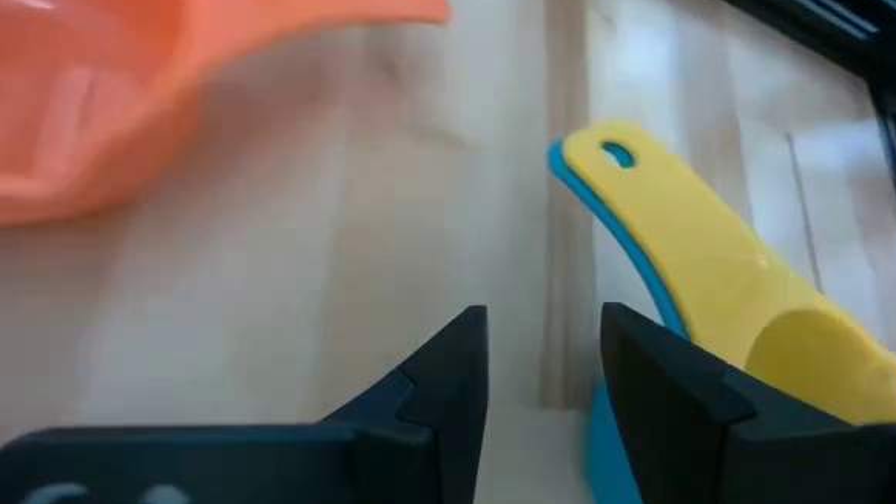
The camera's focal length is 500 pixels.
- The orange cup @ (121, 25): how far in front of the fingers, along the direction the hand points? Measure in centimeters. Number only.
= 3.6
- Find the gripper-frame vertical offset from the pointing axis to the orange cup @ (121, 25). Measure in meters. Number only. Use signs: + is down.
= -0.063
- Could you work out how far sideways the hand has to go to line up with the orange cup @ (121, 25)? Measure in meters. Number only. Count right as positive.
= -0.103
